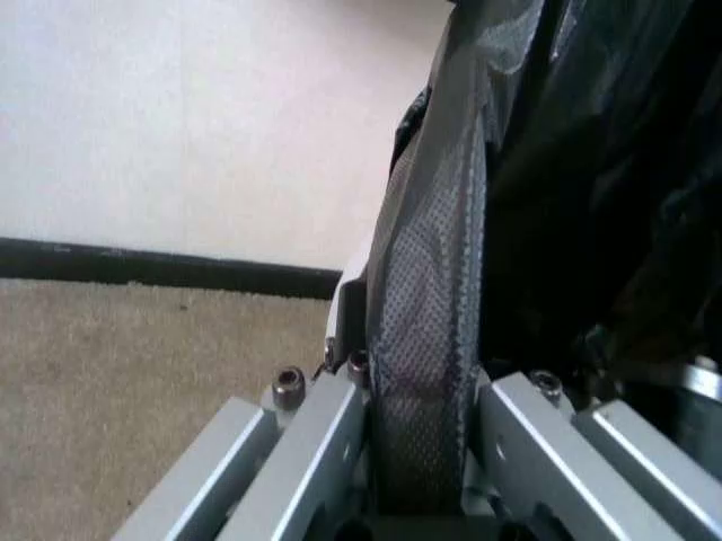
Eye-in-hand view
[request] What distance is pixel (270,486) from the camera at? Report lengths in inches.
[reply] Approx. 2.5 inches.
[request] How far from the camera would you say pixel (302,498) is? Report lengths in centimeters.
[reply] Approx. 6.2 centimeters.
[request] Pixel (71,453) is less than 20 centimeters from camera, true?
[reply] No.
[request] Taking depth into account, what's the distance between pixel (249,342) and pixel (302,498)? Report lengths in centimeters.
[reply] Approx. 53.0 centimeters.
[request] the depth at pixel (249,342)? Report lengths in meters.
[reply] Approx. 0.565 meters.
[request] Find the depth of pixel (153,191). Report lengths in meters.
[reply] Approx. 0.474 meters.
